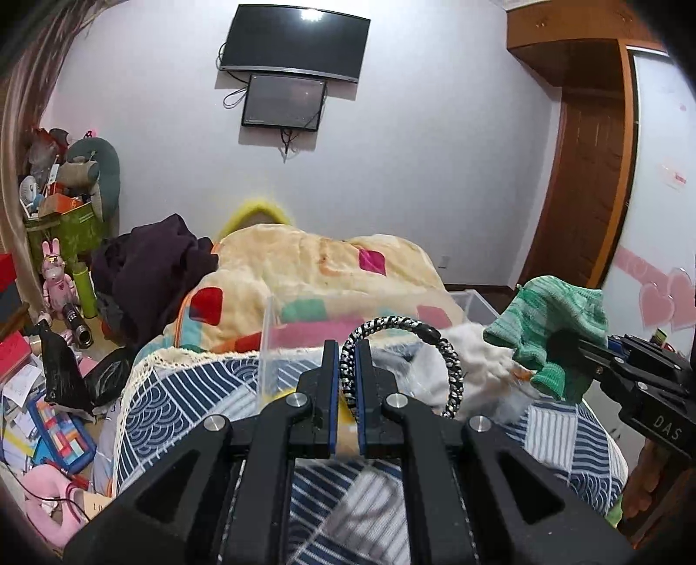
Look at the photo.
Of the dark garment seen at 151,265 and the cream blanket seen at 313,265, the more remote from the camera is the cream blanket.
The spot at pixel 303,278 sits 65.9 cm from the camera.
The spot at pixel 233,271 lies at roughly 61.2 cm from the camera.
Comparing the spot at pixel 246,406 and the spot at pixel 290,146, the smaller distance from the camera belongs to the spot at pixel 246,406.
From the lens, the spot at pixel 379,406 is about 7.7 cm away.
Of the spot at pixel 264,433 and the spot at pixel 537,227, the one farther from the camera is the spot at pixel 537,227.
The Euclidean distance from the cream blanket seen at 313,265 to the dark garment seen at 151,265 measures 41.0 cm.
